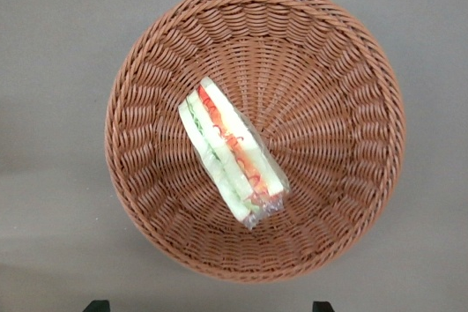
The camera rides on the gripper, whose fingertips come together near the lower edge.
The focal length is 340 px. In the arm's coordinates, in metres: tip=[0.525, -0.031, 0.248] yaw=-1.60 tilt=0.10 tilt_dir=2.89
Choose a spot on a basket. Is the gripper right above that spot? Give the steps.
Basket: at (296, 63)
Spot straight below the gripper: (232, 186)
Gap right in the picture ~ 0.069 m
Gap up in the picture ~ 0.132 m
Picture right, in the arm's axes = (cos(yaw), sin(yaw)) = (cos(-1.60), sin(-1.60)) = (-0.029, -1.000)
Picture up, in the arm's axes = (-sin(yaw), cos(yaw)) = (1.000, -0.029)
Move = gap right * picture right + gap up * picture up = 0.069 * (-0.029, -1.000) + 0.132 * (1.000, -0.029) = (0.130, -0.073) m
New position = tip + move = (0.525, -0.031) + (0.130, -0.073) = (0.655, -0.104) m
Length of the move = sqrt(0.130**2 + (-0.073)**2) = 0.149 m
Lined up (within 0.02 m)? 0.149 >= 0.02, so no
